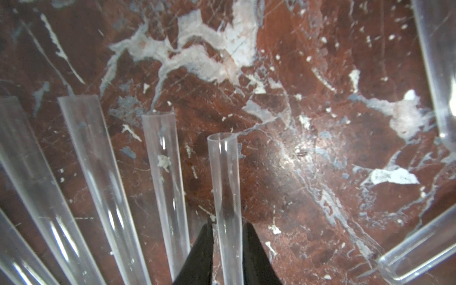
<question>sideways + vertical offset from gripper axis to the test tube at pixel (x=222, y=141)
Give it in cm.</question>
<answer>You'd move 0.3 cm left and 4.8 cm up.</answer>
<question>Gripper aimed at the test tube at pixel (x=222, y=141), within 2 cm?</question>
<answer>No.</answer>
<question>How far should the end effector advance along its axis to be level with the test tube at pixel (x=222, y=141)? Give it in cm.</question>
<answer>Roughly 1.7 cm ahead of the tips.</answer>
